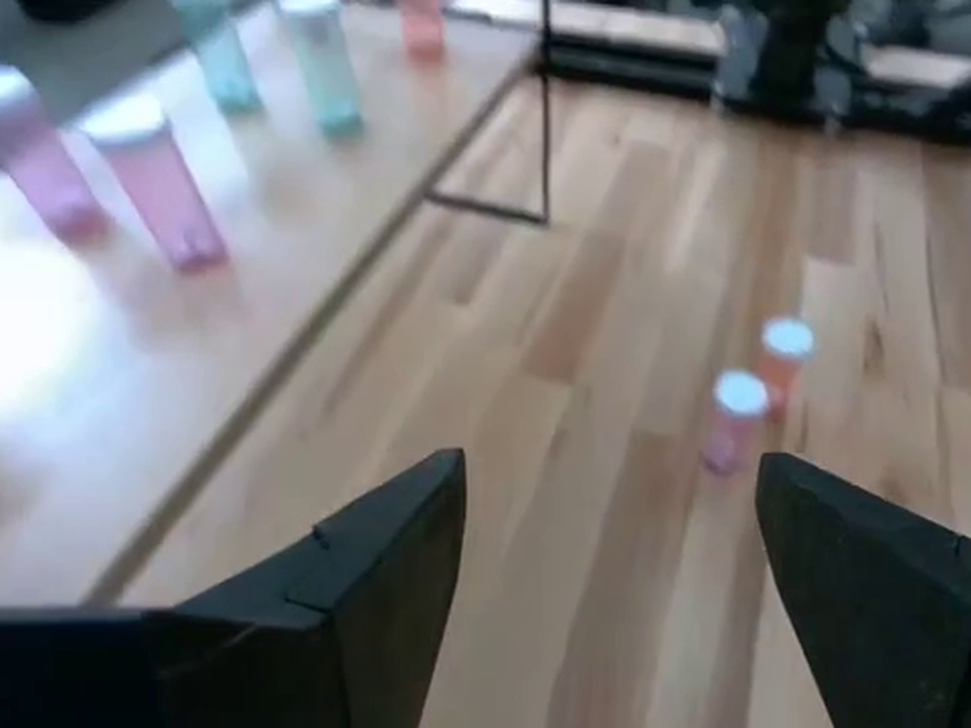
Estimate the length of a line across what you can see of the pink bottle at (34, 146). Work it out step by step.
Real size ~ 2.3 cm
Edges: (7, 169), (55, 130)
Apparent size = sqrt((55 - 7)**2 + (169 - 130)**2) = 62 px
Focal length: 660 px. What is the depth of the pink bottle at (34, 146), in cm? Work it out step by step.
Distance = focal length * real size / apparent size = 660 * 2.3 / 62 = 24.5 cm
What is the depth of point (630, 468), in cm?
37.8
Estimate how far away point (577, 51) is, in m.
0.685
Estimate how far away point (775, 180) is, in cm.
56.2
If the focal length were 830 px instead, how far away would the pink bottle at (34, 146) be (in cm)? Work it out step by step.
Distance = focal length * real size / apparent size = 830 * 2.3 / 62 = 30.8 cm
